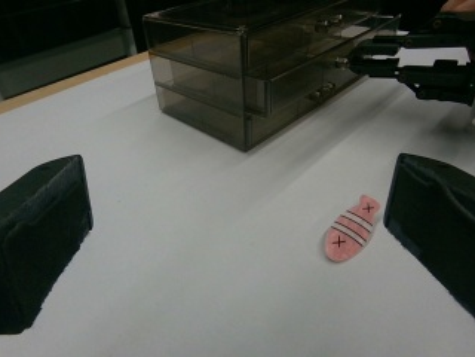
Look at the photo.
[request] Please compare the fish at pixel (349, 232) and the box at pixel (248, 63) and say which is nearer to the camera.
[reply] the fish
